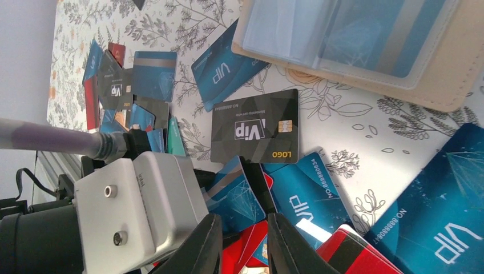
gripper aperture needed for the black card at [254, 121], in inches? 2.1 in
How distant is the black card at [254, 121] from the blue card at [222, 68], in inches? 2.4 in
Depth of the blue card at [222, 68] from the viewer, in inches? 8.7 in
